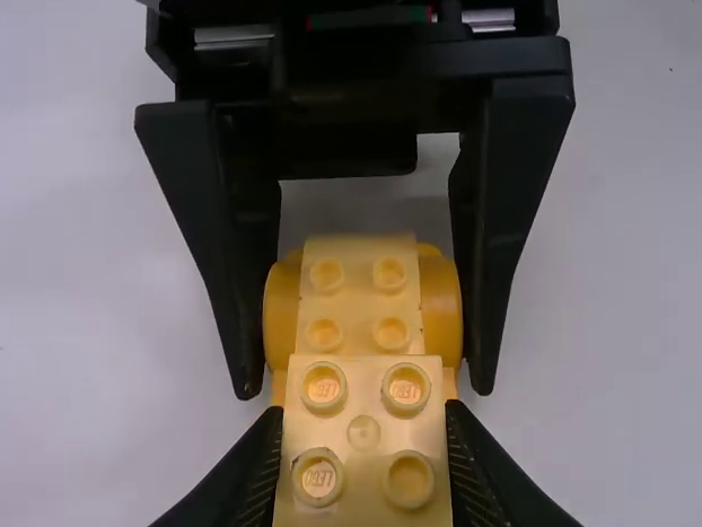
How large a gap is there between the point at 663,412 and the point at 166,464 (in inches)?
5.97

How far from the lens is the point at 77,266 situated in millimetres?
172

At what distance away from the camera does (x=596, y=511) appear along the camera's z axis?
4.66 inches

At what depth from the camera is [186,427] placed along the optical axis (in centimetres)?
13.8

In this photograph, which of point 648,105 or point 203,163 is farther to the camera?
point 648,105

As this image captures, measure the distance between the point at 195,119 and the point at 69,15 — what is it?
0.781ft

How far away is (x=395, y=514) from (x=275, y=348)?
5.1cm

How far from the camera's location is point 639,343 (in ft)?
0.463

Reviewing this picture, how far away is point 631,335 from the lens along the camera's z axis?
0.143 m

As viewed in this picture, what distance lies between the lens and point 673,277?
0.499ft

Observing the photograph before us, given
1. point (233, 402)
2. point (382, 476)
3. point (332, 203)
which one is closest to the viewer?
point (382, 476)

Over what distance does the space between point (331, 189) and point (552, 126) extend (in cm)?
10.0

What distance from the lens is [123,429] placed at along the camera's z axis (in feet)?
0.457

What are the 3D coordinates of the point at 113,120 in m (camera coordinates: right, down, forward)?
(-0.114, -0.069, 0.214)

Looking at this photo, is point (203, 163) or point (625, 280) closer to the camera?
point (203, 163)

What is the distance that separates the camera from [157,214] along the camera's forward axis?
183 millimetres

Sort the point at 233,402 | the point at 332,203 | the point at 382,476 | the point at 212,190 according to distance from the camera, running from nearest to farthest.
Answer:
the point at 382,476 < the point at 212,190 < the point at 233,402 < the point at 332,203

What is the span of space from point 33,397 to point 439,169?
0.555ft

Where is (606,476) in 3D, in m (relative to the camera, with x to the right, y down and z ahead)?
(0.073, 0.061, 0.123)

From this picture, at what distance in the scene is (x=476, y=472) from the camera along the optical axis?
64 millimetres

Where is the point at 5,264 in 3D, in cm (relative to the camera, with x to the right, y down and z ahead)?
(-13.6, 0.0, 17.5)

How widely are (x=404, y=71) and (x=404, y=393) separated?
7.0 cm

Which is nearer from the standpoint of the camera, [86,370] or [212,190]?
[212,190]
